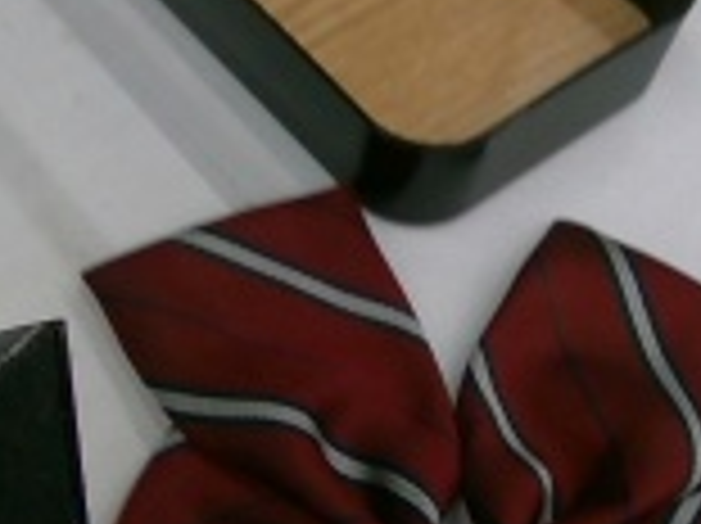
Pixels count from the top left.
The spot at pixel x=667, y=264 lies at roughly 21.8 centimeters from the camera.
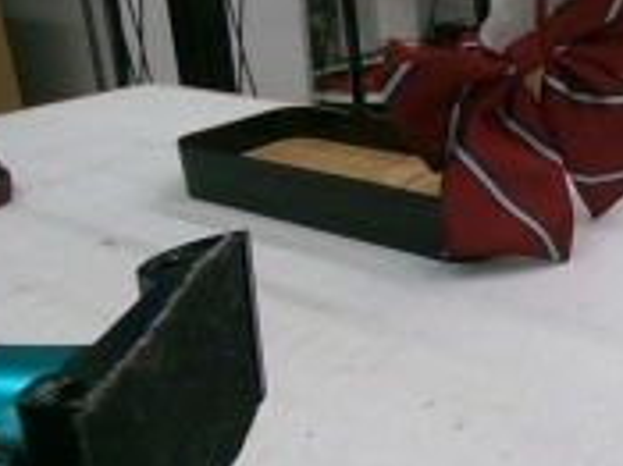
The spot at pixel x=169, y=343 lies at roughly 8.1 centimeters from the camera.
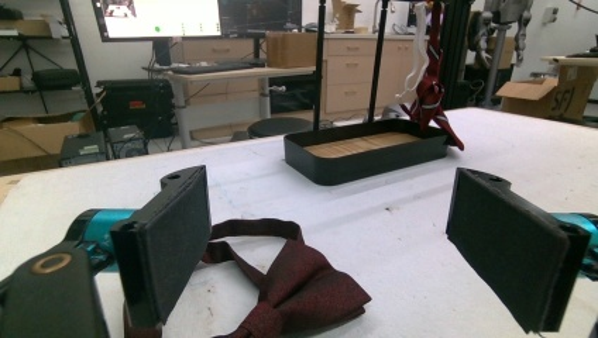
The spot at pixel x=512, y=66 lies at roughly 345.9 centimeters from the camera.
